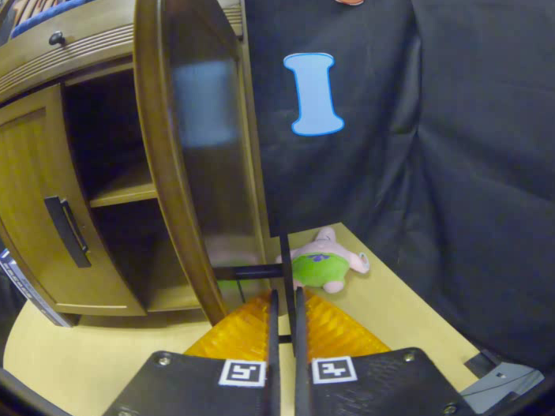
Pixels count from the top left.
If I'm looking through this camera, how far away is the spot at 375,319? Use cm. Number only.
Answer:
51.1
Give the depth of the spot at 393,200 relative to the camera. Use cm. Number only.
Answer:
103.5
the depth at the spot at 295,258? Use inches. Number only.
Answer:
26.0
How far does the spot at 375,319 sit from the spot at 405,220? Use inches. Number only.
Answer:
28.7
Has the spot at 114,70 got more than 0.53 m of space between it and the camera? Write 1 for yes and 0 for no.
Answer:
0
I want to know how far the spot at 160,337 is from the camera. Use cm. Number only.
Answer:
49.2
